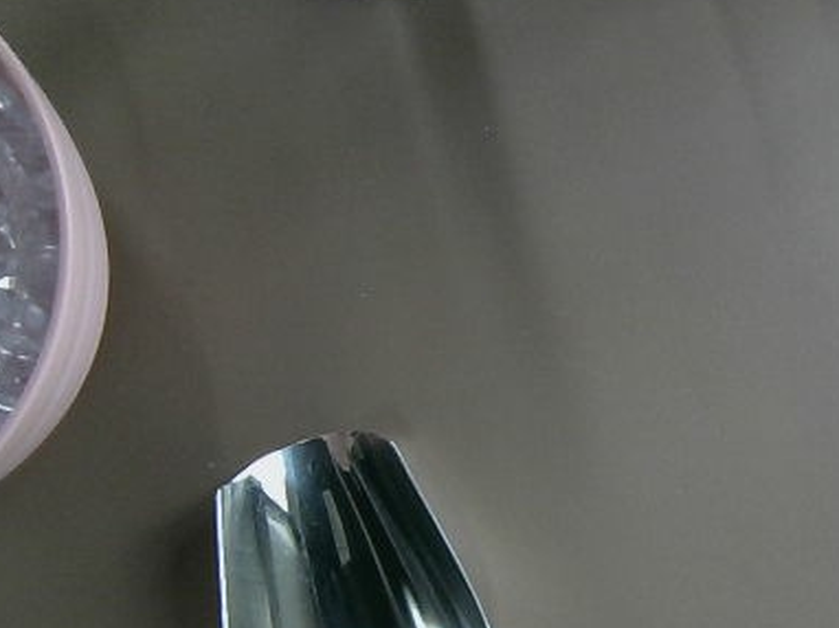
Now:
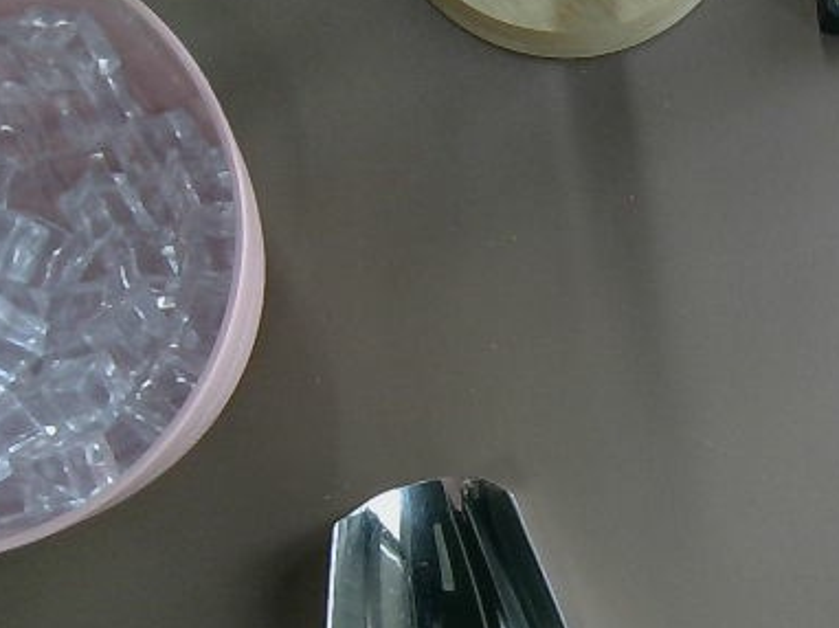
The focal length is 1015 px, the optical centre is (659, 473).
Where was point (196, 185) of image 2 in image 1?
[22, 157]
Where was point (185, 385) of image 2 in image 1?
[34, 365]
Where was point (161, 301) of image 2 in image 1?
[3, 282]
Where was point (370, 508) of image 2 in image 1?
[252, 472]
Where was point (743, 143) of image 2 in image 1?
[594, 62]
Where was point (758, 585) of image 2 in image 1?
[655, 507]
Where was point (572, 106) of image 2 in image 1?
[414, 39]
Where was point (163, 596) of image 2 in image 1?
[53, 583]
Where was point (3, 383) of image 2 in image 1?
out of view
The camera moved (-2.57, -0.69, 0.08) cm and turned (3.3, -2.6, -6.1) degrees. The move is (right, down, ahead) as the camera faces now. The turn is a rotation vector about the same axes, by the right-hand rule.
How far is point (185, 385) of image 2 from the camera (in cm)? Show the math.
Same point in image 1: (34, 365)
Lens distortion: small
With the camera's turn undone = (34, 365) rotated by (-3.3, 2.6, 6.1) degrees = (111, 365)
Disparity in x = 111 - 185 = -74 px
Pixels from centre = 111 - 659 = -548 px
Depth = (focal length * move right - pixels from centre * move ahead) / disparity = (1015 * (-2.57) - (-548) * 0.08) / (-74) = (-2608.55 - (-43.84)) / (-74) = -2564.71 / (-74) = 34.7 cm
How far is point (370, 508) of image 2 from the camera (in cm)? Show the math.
Same point in image 1: (252, 472)
Lens distortion: small
With the camera's turn undone = (252, 472) rotated by (-3.3, 2.6, 6.1) degrees = (304, 490)
Disparity in x = 304 - 370 = -66 px
Pixels from centre = 304 - 659 = -355 px
Depth = (focal length * move right - pixels from centre * move ahead) / disparity = (1015 * (-2.57) - (-355) * 0.08) / (-66) = (-2608.55 - (-28.4)) / (-66) = -2580.15 / (-66) = 39.1 cm
